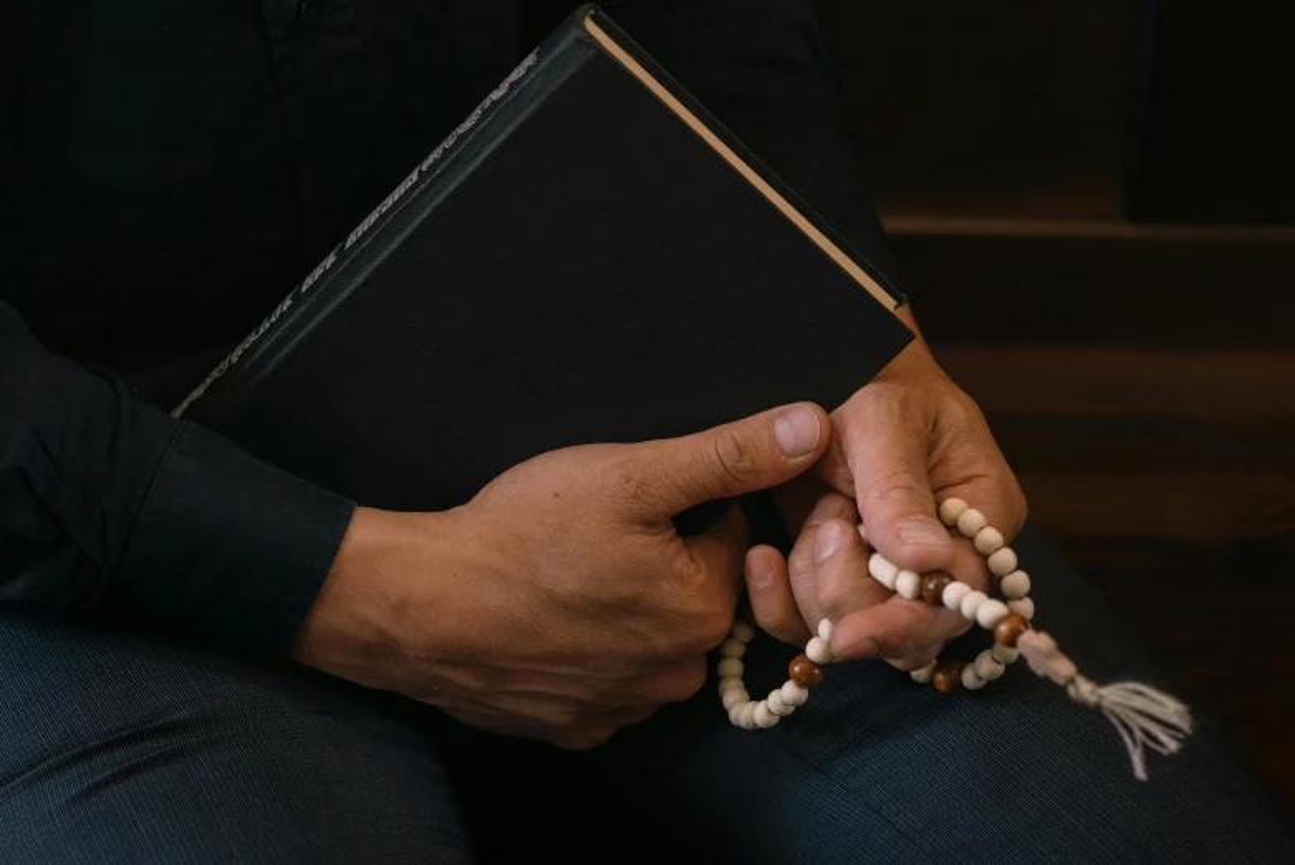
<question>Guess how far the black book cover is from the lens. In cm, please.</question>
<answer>68.1 centimetres, roughly.</answer>
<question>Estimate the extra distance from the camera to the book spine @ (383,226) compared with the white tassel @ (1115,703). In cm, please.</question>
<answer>About 9.0 centimetres further away.</answer>
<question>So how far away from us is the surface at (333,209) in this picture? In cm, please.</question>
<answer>Estimated at 77.6 centimetres.</answer>
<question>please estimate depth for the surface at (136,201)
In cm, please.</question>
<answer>Roughly 73.5 centimetres from the viewpoint.</answer>
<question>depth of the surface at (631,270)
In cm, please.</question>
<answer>Approximately 67.4 centimetres.</answer>
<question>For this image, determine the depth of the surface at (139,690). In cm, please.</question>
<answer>Around 68.0 centimetres.</answer>
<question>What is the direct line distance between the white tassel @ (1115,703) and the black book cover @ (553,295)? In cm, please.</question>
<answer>Straight line: 23.1 centimetres.</answer>
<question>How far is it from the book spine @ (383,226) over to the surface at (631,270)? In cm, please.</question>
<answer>It's about 8.6 centimetres.</answer>
